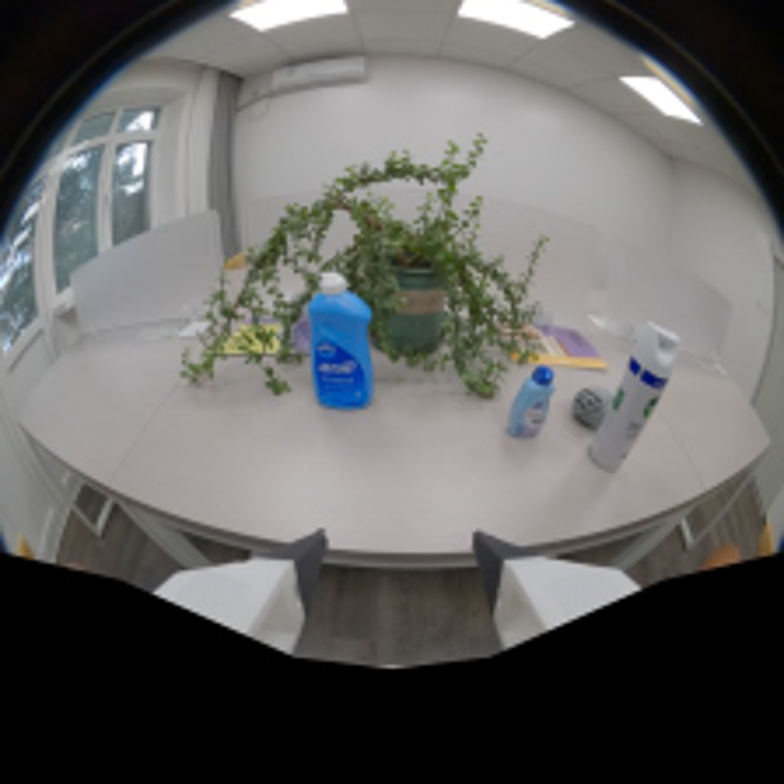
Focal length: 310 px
Input: If the white bottle at pixel <645, 376> drifted to the left in the image and the potted plant didn't move, would the two get closer horizontally?
A: yes
B: no
Output: A: yes
Input: If the white bottle at pixel <645, 376> and the blue bottle at pixel <341, 362> swapped places, would the white bottle at pixel <645, 376> look bigger to the camera afterward?
A: yes
B: no
Output: B: no
Input: Moving straight at a fixed speed, which of the potted plant or the white bottle at pixel <645, 376> would take the camera fewer seconds to touch?
A: the potted plant
B: the white bottle
Output: B: the white bottle
Input: As a shutter curtain closes across the frame starting from the right, which is hidden last, the white bottle at pixel <645, 376> or the blue bottle at pixel <341, 362>?
A: the blue bottle
B: the white bottle
Output: A: the blue bottle
